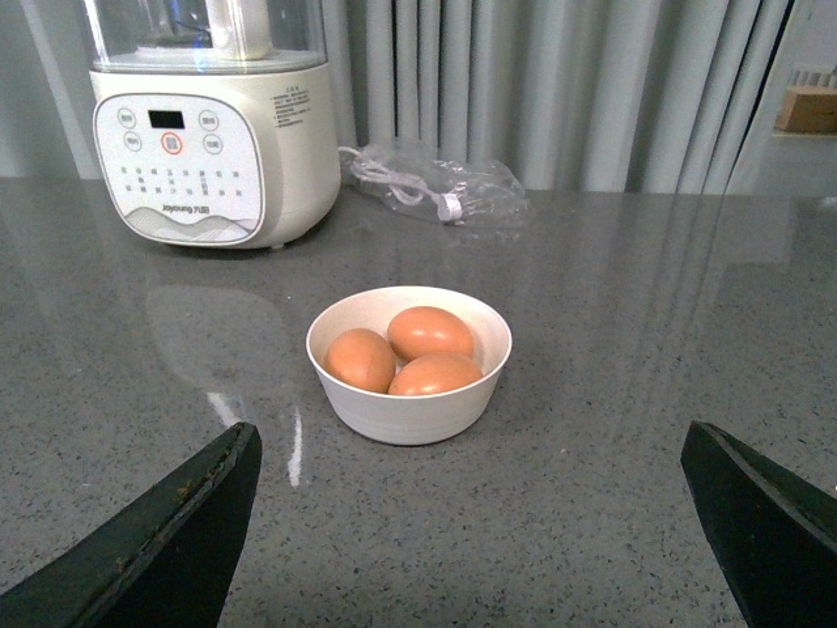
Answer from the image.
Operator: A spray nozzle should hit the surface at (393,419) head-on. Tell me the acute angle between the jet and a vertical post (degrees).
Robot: 74
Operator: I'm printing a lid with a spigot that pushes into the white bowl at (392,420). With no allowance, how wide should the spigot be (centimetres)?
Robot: 11
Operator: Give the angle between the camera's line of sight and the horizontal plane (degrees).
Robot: 30
